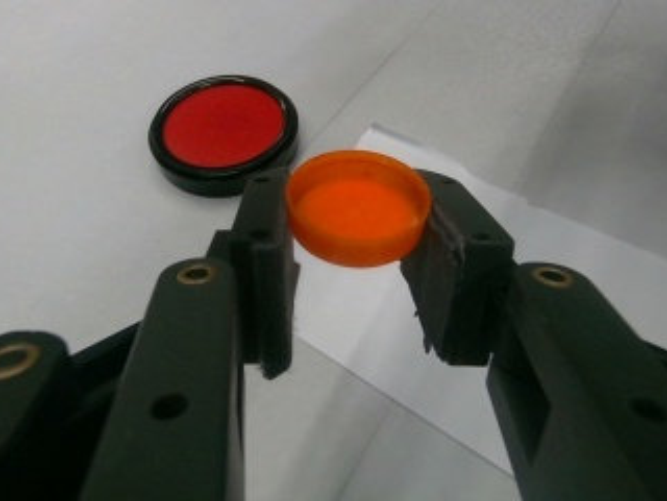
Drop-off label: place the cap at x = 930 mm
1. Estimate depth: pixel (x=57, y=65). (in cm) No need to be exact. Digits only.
25
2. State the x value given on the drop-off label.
930 mm
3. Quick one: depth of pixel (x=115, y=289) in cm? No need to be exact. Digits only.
18
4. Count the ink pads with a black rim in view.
One
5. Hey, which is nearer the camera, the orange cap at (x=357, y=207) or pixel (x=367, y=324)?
orange cap at (x=357, y=207)
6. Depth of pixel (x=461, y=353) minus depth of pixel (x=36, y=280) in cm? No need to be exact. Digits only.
-10
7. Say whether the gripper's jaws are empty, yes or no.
No
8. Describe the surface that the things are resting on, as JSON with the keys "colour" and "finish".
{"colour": "white or light grey", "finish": "smooth"}
